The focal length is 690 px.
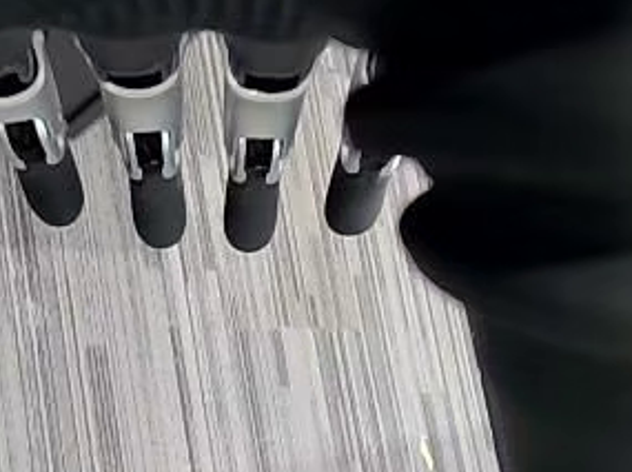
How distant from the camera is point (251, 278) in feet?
3.03

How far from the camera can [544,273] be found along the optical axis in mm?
57

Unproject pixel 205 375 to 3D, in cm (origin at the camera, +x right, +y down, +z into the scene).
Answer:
(-13.3, 16.8, 81.3)

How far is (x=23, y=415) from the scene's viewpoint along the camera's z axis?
0.62 metres

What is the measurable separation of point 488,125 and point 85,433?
692 millimetres

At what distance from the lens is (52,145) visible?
15.3 centimetres

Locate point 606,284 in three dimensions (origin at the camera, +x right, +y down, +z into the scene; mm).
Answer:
(21, 4, 54)

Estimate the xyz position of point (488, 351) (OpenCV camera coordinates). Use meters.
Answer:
(0.016, 0.011, 0.067)

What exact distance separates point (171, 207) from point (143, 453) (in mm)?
602

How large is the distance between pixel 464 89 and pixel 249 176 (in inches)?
4.32

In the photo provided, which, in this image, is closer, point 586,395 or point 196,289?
point 586,395

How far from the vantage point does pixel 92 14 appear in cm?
8.2

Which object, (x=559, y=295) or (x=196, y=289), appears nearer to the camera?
(x=559, y=295)

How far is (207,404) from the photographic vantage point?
0.80 meters

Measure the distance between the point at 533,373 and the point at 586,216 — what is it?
16 millimetres

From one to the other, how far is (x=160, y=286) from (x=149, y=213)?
2.101ft

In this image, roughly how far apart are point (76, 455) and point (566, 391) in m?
0.68

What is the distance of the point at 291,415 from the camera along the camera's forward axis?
35.50 inches

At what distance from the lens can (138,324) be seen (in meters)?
0.76

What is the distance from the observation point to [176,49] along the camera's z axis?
0.13 m
